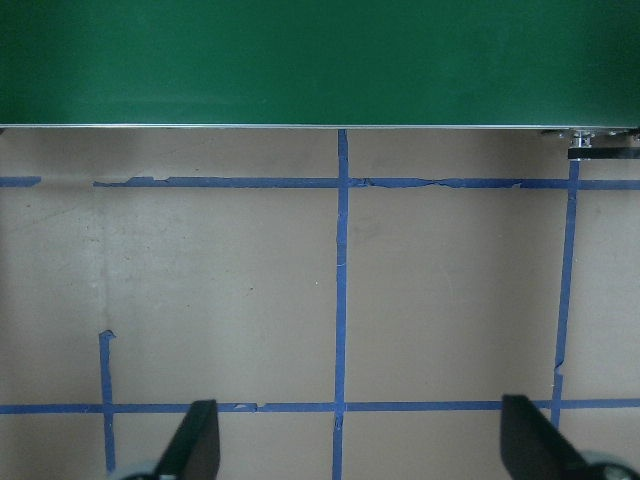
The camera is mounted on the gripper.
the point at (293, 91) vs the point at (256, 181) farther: the point at (256, 181)
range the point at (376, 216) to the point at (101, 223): 27.9cm
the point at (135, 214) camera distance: 46.7cm
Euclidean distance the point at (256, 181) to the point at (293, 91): 11.2cm
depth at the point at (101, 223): 46.7cm
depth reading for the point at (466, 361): 50.0cm
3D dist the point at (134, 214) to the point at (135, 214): 0.1cm
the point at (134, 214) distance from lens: 46.7cm
